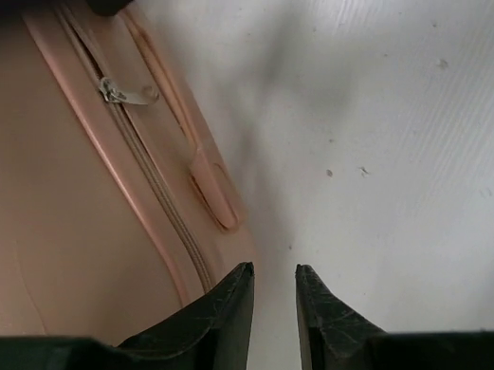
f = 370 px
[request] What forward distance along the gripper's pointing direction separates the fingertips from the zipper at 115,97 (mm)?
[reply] 75 millimetres
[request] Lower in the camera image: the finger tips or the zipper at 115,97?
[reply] the finger tips
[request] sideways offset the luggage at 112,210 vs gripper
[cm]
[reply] left by 7 centimetres
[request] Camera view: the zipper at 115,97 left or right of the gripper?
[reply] left
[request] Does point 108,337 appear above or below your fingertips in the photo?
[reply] below
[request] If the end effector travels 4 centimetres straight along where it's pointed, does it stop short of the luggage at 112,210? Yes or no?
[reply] no
